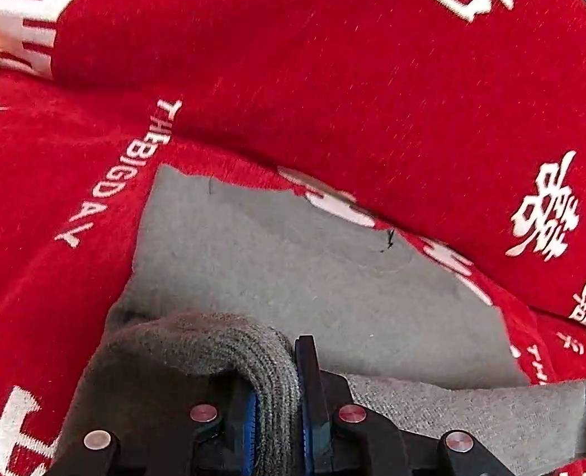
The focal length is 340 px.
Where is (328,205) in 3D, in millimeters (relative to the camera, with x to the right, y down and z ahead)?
(46, -42, 444)

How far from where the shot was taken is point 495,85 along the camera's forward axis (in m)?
0.37

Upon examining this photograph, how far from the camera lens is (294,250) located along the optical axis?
32.7 centimetres

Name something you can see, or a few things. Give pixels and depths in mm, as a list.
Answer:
- grey-brown knit garment [305, 267]: 316 mm
- red backrest [276, 15]: 321 mm

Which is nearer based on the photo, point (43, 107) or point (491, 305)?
point (43, 107)

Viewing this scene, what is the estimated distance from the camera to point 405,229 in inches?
19.19

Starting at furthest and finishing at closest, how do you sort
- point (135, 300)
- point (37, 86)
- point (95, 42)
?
point (37, 86), point (95, 42), point (135, 300)

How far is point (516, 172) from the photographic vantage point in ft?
1.39

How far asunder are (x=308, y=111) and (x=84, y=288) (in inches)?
11.57

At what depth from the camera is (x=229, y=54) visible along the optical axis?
0.35 metres

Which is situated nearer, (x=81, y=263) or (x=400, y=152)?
(x=81, y=263)

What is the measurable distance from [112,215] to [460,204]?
1.412 feet

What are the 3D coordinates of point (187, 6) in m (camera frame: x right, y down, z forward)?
(-0.111, -0.255, 0.303)

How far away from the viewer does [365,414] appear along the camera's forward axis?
78 mm

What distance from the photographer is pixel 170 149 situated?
1.302 ft

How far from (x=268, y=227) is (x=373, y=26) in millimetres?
260

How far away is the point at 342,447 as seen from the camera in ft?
0.23

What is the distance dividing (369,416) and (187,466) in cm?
4.5
